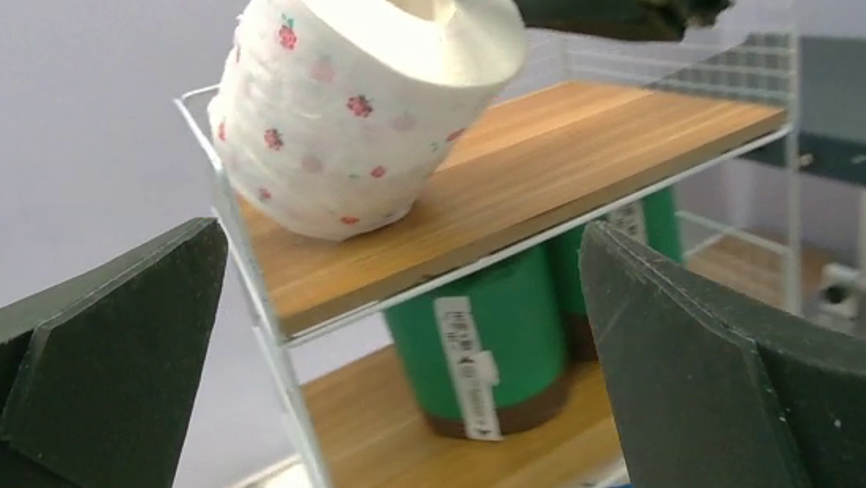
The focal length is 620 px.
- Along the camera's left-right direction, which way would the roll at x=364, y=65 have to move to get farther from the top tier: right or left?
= left
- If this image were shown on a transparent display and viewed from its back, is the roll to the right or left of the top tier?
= right
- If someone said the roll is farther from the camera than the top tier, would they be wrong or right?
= wrong
